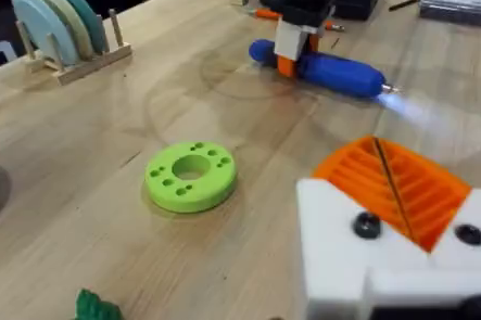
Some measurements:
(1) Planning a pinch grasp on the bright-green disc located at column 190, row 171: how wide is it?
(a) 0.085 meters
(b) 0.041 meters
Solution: (a) 0.085 meters
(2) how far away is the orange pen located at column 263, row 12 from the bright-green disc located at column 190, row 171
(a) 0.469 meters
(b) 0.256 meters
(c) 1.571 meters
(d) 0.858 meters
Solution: (a) 0.469 meters
